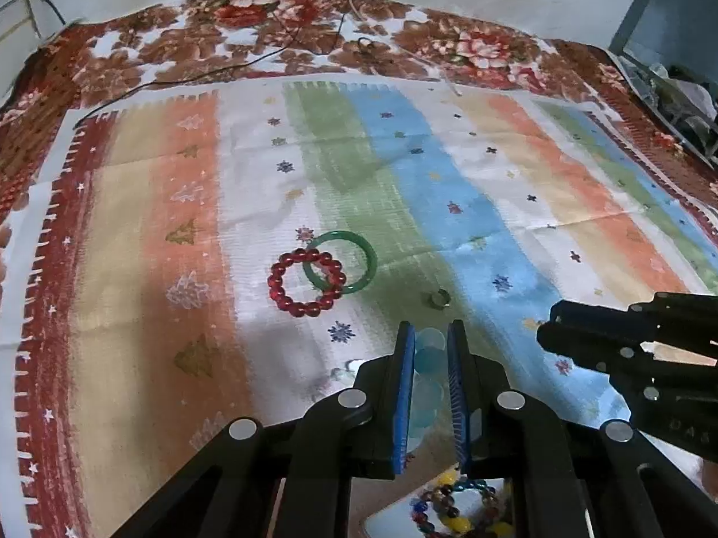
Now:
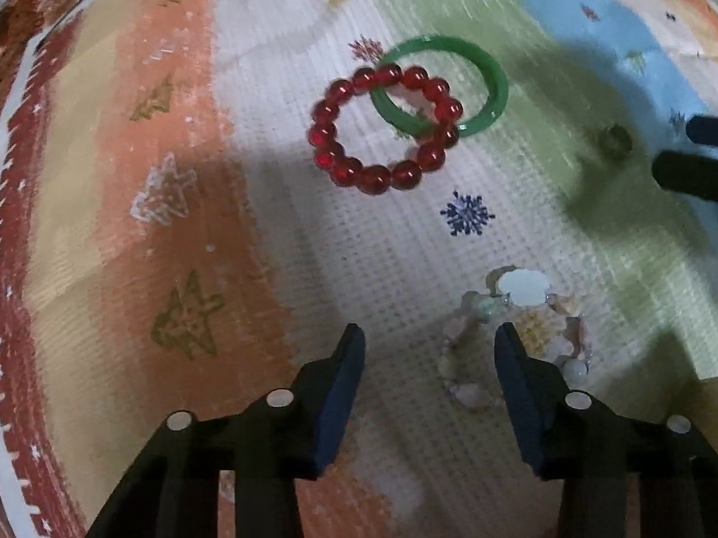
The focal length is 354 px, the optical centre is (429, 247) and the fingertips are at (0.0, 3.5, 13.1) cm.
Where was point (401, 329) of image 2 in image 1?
[300, 379]
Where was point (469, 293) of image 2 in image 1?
[335, 368]
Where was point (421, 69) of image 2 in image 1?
[329, 254]
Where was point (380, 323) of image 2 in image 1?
[291, 375]
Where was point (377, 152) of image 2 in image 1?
[302, 295]
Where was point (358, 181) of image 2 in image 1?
[290, 309]
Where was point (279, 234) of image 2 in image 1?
[249, 328]
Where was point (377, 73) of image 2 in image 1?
[307, 253]
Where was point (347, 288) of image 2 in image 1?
[278, 358]
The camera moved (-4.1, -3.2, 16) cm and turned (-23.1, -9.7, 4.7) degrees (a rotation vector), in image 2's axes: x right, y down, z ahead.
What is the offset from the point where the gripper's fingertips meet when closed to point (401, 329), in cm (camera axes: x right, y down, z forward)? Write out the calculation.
Same point in image 1: (300, 379)
Lens distortion: too large to triangulate
Estimated depth ≈ 13.5 cm
Right of the camera = (x - centre x) * depth / focal length = (401 - 429) * 13.5 / 354 = -1.1 cm
Down from the camera = (y - centre y) * depth / focal length = (329 - 247) * 13.5 / 354 = 3.1 cm
From the fingertips = (right, down, depth) - fingertips = (-1.1, 3.1, 13.5) - (0.0, 3.5, 13.1) = (-1.1, -0.4, 0.4) cm
Would closing now pinch that exact spot? maybe
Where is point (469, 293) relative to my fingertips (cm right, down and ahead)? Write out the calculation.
Same point in image 1: (335, 368)
Lens distortion: too large to triangulate
Estimated depth ≈ 14.3 cm
Right of the camera = (x - centre x) * depth / focal length = (469 - 429) * 14.3 / 354 = 1.6 cm
Down from the camera = (y - centre y) * depth / focal length = (293 - 247) * 14.3 / 354 = 1.9 cm
From the fingertips = (right, down, depth) - fingertips = (1.6, 1.9, 14.3) - (0.0, 3.5, 13.1) = (1.6, -1.6, 1.2) cm
Would closing now pinch that exact spot? no
